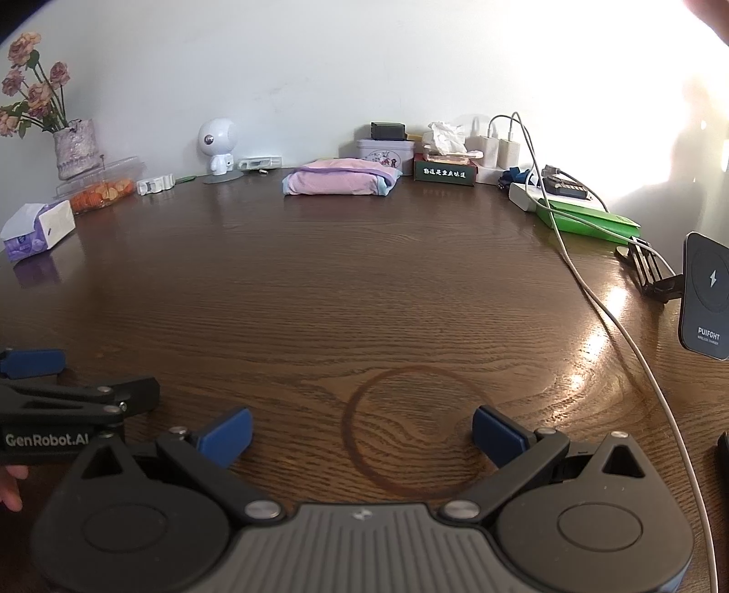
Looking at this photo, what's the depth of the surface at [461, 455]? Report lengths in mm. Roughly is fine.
138 mm.

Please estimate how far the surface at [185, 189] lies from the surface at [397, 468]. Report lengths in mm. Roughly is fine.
645 mm.

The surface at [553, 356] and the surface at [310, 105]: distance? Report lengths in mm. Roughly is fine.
625 mm.

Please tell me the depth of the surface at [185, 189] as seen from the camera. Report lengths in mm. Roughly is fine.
553 mm.

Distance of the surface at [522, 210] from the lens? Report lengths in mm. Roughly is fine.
417 mm.

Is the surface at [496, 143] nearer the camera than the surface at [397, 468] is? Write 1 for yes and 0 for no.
0

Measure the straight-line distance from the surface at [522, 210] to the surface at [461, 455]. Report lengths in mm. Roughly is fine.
402 mm.

